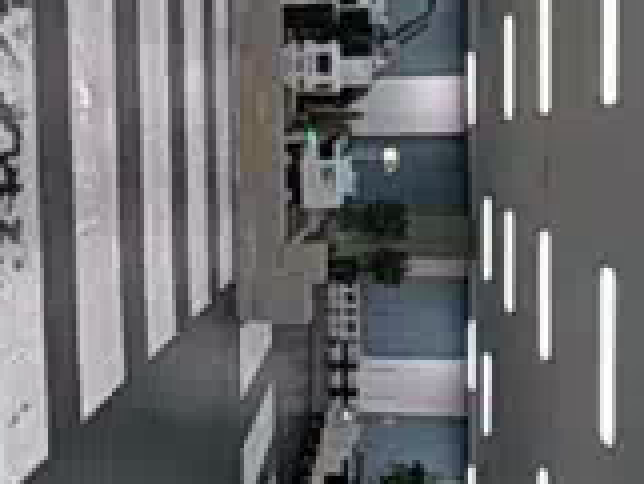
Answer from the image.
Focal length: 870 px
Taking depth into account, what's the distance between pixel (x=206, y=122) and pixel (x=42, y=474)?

308 centimetres

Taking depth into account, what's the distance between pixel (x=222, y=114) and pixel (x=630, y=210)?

274 centimetres

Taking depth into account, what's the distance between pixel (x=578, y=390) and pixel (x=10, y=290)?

579 centimetres

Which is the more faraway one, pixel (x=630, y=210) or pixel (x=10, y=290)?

pixel (x=630, y=210)

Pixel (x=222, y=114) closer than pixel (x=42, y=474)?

no

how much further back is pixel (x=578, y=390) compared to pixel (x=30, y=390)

472 centimetres

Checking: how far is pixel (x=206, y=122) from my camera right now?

547 centimetres

